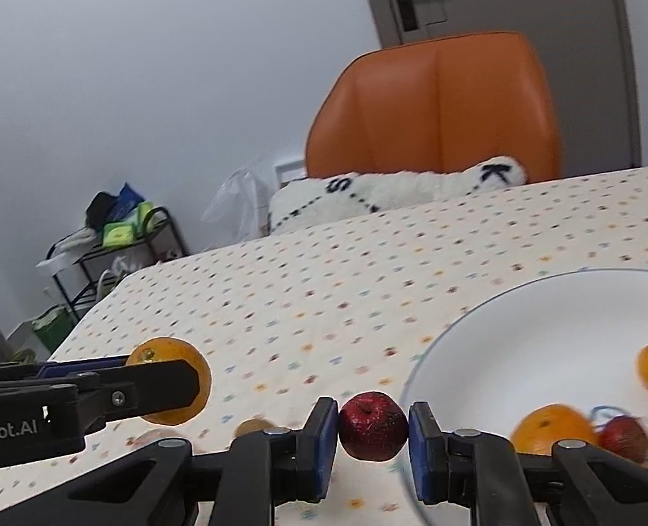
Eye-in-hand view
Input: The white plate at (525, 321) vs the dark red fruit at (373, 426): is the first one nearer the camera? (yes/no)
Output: no
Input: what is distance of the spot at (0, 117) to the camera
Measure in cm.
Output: 188.7
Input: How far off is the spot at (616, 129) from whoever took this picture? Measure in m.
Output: 1.492
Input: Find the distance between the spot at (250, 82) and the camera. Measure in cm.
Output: 167.9
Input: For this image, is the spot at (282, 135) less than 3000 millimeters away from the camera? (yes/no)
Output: yes
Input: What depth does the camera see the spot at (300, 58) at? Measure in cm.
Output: 161.1
